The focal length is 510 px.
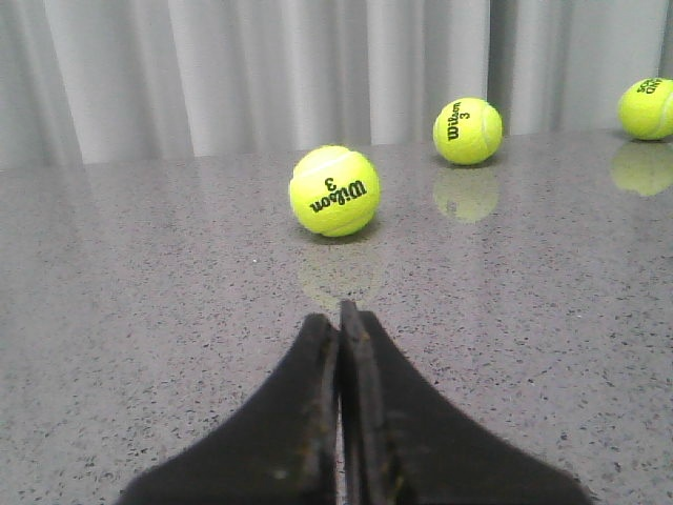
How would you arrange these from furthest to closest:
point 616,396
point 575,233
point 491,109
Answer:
point 491,109 → point 575,233 → point 616,396

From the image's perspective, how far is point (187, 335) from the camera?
0.283 metres

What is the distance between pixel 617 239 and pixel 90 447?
0.328m

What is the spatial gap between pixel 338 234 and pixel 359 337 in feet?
0.889

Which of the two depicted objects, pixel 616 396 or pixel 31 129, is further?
pixel 31 129

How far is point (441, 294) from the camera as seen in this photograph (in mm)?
300

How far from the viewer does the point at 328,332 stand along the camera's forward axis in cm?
10.9

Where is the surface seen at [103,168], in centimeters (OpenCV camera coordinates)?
(-28.6, -7.4, 63.5)

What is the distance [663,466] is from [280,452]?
179 millimetres

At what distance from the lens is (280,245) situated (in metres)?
0.382

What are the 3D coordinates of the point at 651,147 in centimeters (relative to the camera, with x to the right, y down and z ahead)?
(32.1, -8.3, 53.1)

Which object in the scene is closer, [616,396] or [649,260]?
[616,396]

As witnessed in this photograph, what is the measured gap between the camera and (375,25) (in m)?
0.598

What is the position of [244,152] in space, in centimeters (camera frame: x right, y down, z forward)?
(-12.0, -9.9, 66.4)

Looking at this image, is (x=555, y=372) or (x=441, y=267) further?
(x=441, y=267)

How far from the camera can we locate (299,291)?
1.037ft

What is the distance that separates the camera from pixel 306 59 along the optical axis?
60.7 cm

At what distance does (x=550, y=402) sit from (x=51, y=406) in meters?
0.222

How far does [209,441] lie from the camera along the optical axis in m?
0.068

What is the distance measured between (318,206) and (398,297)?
0.094 metres

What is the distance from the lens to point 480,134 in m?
0.497

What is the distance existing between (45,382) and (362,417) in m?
0.230

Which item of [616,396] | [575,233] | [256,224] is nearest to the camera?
[616,396]
